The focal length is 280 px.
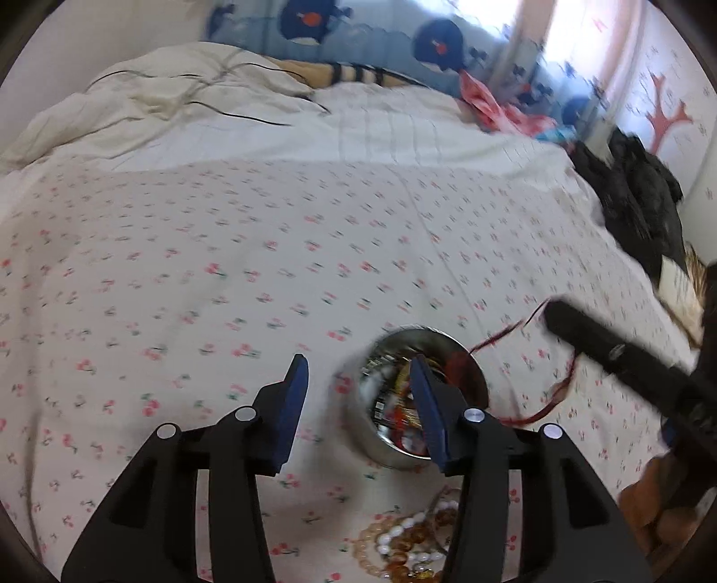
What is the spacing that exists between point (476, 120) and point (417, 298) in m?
0.797

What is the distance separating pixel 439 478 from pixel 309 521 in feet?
0.327

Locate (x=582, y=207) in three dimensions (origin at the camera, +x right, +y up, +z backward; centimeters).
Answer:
(64.5, 24.1, -56.5)

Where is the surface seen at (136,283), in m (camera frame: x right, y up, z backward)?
(-0.206, 0.008, -0.198)

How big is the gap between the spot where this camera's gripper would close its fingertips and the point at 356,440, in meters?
0.081

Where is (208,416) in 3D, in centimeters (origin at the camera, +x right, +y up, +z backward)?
(-10.4, -8.7, -16.1)

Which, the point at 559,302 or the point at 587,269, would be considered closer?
the point at 559,302

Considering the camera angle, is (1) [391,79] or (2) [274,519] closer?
(2) [274,519]

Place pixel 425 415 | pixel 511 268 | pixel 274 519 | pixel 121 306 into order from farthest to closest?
pixel 511 268
pixel 121 306
pixel 274 519
pixel 425 415

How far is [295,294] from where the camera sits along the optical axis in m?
0.245

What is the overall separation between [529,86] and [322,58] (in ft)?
2.778

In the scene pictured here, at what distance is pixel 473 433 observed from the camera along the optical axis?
70 millimetres

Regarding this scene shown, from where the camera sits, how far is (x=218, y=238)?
0.848 ft

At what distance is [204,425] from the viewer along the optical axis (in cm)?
15.6

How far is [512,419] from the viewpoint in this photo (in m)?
0.198

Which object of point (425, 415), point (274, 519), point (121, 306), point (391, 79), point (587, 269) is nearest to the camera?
point (425, 415)

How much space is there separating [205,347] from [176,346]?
0.026 meters

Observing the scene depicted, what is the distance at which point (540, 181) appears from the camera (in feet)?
2.002

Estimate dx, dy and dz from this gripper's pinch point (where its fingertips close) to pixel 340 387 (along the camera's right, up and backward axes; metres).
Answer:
(-0.012, -0.037, -0.071)

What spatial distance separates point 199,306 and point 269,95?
628 mm

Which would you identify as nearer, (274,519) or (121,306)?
(274,519)

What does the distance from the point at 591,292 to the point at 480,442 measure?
0.441 meters

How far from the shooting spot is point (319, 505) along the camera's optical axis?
0.140 metres

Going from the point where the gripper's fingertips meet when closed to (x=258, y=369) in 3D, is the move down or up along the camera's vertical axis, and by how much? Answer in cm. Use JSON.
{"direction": "down", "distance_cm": 2.3}

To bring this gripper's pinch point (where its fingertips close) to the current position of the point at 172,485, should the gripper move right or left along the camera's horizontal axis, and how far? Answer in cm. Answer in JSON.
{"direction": "left", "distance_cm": 4.6}

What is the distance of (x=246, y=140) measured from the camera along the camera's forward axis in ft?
1.381

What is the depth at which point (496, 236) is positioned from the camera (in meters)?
0.370
